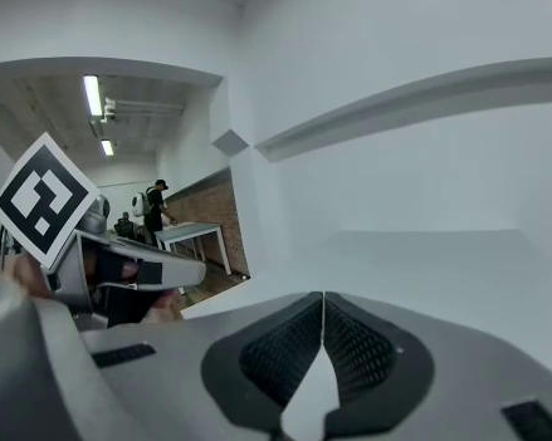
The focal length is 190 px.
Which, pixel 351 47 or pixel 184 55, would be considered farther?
pixel 184 55

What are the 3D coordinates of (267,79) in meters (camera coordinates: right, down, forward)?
(-0.117, -1.086, 1.273)

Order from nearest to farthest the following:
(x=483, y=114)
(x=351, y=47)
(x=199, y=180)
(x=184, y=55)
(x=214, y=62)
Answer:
(x=483, y=114) < (x=351, y=47) < (x=184, y=55) < (x=214, y=62) < (x=199, y=180)

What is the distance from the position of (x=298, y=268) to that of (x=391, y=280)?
39.8 cm

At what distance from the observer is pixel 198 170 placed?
288.1 cm

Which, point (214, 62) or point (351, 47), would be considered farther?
point (214, 62)

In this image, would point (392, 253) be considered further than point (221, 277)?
No

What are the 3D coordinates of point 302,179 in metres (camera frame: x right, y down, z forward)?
(0.196, -0.316, 1.417)

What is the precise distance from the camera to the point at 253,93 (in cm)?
143.0

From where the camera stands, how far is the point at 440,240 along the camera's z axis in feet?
2.19

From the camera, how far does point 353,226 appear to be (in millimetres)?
1172

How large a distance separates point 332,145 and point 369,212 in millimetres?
506

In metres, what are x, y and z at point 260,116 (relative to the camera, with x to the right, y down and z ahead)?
(-0.148, -0.825, 1.407)

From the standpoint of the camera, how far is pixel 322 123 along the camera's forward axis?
3.701 ft

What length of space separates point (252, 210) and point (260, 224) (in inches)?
6.28

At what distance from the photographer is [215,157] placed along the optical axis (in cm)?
232.1

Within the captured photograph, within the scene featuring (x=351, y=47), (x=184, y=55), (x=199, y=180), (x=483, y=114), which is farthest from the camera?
(x=199, y=180)

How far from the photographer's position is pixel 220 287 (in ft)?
8.52

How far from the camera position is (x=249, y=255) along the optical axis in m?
1.94

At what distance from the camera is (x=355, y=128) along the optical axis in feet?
3.23

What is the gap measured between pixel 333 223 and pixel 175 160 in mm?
3839

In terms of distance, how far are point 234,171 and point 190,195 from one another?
88.92 inches

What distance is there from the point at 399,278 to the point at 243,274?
242.9 cm
